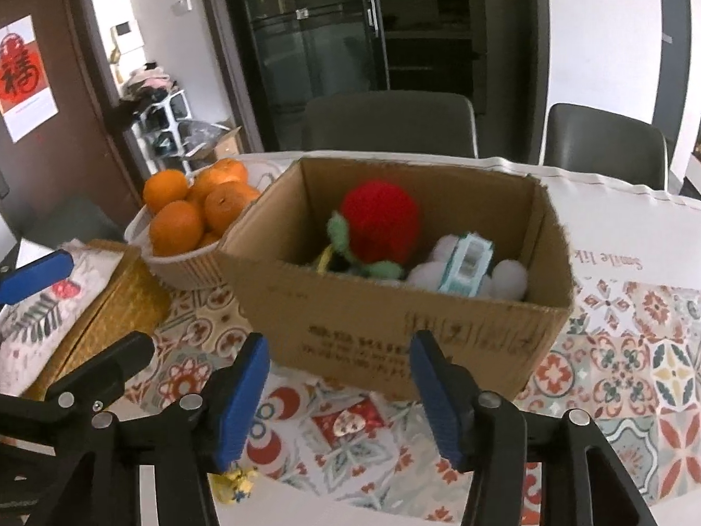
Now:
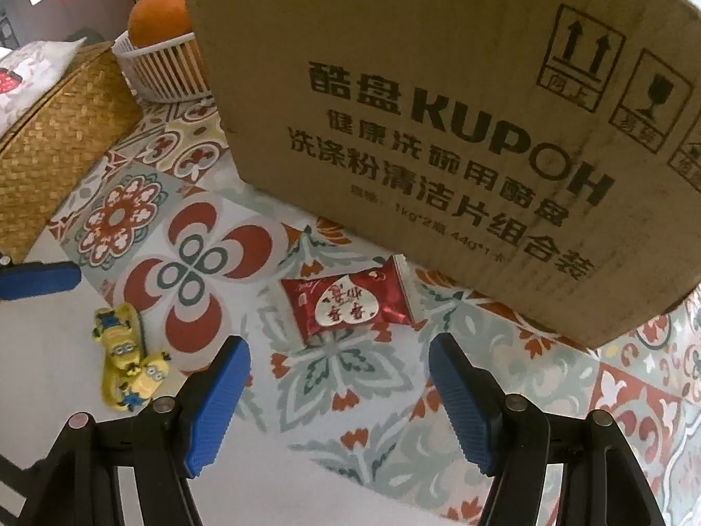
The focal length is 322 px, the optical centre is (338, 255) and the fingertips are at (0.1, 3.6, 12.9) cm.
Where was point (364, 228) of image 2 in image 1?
[349, 380]
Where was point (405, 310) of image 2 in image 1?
[380, 420]
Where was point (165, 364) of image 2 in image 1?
[255, 472]
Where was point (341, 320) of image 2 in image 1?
[347, 431]
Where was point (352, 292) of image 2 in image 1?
[350, 417]
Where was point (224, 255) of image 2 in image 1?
[272, 407]
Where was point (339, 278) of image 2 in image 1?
[342, 411]
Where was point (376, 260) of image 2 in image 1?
[359, 395]
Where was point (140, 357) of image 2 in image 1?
[241, 471]
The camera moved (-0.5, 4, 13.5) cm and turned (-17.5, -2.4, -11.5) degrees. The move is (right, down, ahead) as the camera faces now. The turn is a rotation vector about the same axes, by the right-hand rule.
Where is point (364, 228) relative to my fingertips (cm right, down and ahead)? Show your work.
In image 1: (349, 380)
Lens distortion: too large to triangulate
Depth by eye ≈ 15.9 cm
Right of the camera = (x - centre x) × depth / focal length = (364 - 338) × 15.9 / 322 = 1.3 cm
Down from the camera = (y - centre y) × depth / focal length = (228 - 255) × 15.9 / 322 = -1.3 cm
From the fingertips = (right, down, depth) - fingertips = (1.3, -1.3, 15.9) - (0.1, 3.6, 12.9) = (1.2, -4.9, 3.0) cm
Would closing now pinch that exact spot? no
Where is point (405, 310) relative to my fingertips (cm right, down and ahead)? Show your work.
In image 1: (380, 420)
Lens distortion: too large to triangulate
Depth by eye ≈ 13.9 cm
Right of the camera = (x - centre x) × depth / focal length = (405 - 338) × 13.9 / 322 = 2.9 cm
Down from the camera = (y - centre y) × depth / focal length = (310 - 255) × 13.9 / 322 = 2.4 cm
From the fingertips = (right, down, depth) - fingertips = (2.9, 2.4, 13.9) - (0.1, 3.6, 12.9) = (2.8, -1.2, 1.0) cm
Would closing now pinch that exact spot? maybe
